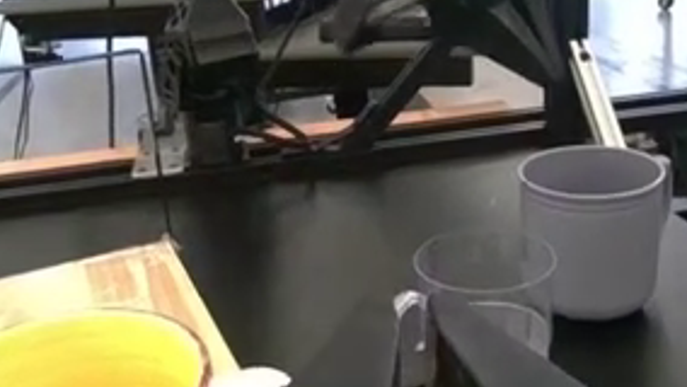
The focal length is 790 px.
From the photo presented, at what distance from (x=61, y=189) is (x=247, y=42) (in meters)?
0.23

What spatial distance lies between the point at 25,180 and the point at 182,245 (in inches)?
10.38

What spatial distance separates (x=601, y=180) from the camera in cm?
51.0

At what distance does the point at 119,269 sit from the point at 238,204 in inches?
8.75

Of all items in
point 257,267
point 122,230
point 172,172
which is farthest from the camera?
point 172,172

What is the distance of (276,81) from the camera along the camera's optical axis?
1083 millimetres

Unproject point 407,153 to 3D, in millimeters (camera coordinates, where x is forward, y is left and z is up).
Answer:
(801, -65, 41)

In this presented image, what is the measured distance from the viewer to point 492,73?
1.02 meters

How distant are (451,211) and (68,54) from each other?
90.5 cm

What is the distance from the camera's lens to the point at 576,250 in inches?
18.08

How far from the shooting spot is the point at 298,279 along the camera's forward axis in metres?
0.58

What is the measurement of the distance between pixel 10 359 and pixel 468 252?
0.27m

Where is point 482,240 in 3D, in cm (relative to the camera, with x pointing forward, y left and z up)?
(44.2, -7.8, -2.7)

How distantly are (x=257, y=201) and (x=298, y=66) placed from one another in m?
0.38

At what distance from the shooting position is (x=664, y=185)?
18.05 inches

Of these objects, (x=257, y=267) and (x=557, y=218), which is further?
(x=257, y=267)

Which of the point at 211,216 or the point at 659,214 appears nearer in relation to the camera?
the point at 659,214

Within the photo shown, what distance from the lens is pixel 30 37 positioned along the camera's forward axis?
1245 mm

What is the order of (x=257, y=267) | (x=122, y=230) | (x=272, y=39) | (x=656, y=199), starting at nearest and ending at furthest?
(x=656, y=199)
(x=257, y=267)
(x=122, y=230)
(x=272, y=39)

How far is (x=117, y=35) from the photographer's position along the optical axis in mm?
1187

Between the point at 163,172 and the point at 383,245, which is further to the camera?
the point at 163,172

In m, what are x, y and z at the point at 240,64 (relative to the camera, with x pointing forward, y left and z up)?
(0.758, 0.100, 0.125)

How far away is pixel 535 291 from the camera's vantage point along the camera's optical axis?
0.39 metres
